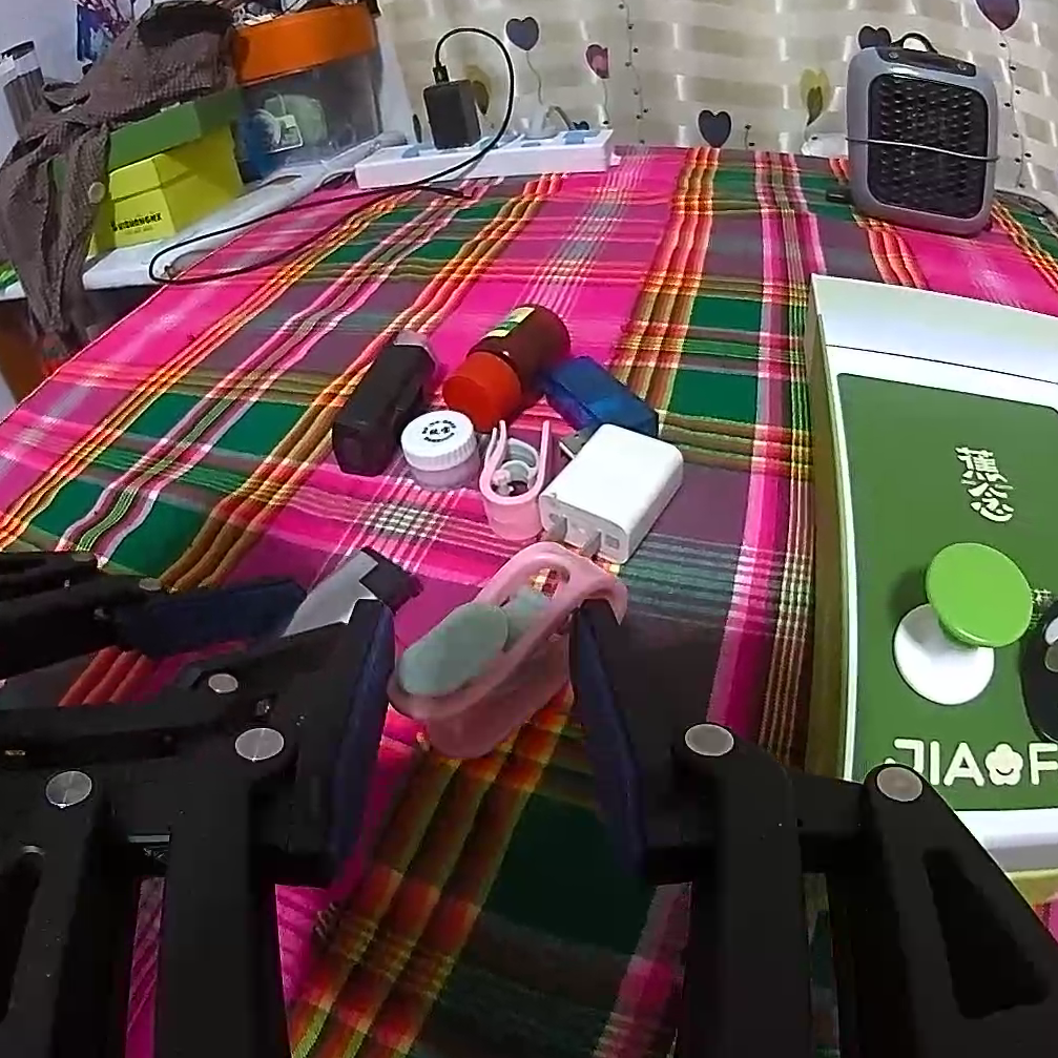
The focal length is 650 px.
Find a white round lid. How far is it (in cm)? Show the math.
Pixel: (440, 440)
Edges: (401, 447), (475, 432)
Size in the image = √((475 - 401)² + (447 - 432)²) = 76 px
Real size ≈ 2.7 cm
Depth = focal length · real size / size in the image = 650 · 2.7 / 76 = 23.1 cm
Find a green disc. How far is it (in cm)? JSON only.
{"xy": [978, 593], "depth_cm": 12.4}
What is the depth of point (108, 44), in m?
0.849
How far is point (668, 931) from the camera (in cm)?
11.0
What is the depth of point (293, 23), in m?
0.660
